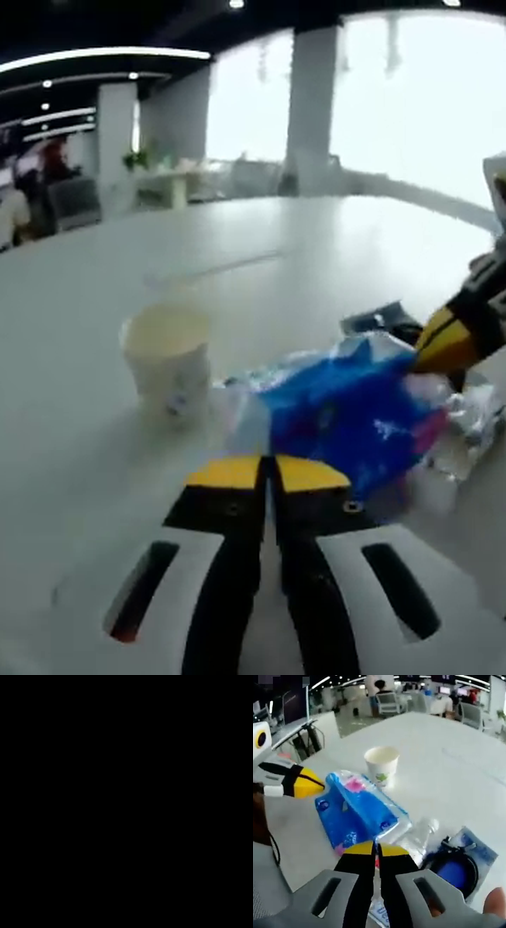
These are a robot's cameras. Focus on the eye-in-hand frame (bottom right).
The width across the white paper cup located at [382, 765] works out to 60 mm.
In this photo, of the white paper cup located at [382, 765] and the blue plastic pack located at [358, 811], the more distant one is the white paper cup.
